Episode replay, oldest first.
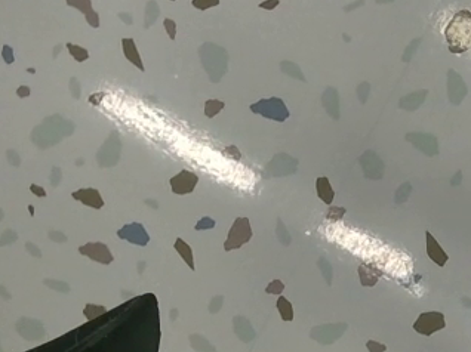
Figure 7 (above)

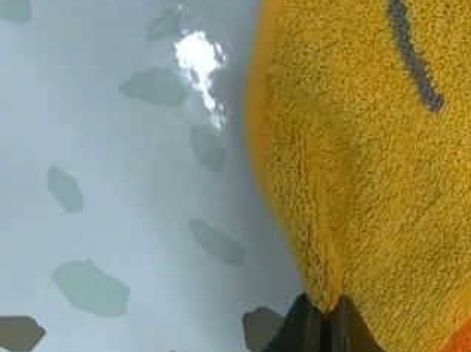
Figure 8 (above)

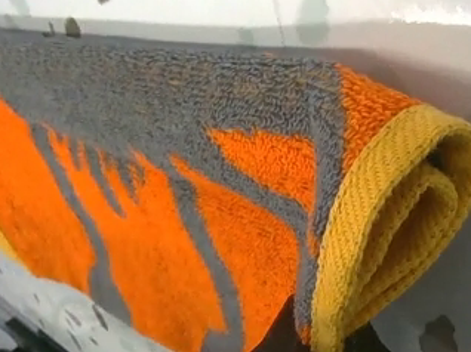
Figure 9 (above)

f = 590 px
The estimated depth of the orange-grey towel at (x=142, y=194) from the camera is 19.2 centimetres.
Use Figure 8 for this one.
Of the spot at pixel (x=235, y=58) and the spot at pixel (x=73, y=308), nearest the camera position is the spot at pixel (x=235, y=58).
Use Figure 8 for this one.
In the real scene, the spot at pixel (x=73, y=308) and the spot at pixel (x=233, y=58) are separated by 7.7 centimetres, point to point.
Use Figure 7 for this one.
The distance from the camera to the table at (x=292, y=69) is 28.7 centimetres.
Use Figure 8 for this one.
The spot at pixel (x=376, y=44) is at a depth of 12.3 centimetres.
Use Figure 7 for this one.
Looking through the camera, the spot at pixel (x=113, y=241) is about 33.3 centimetres away.
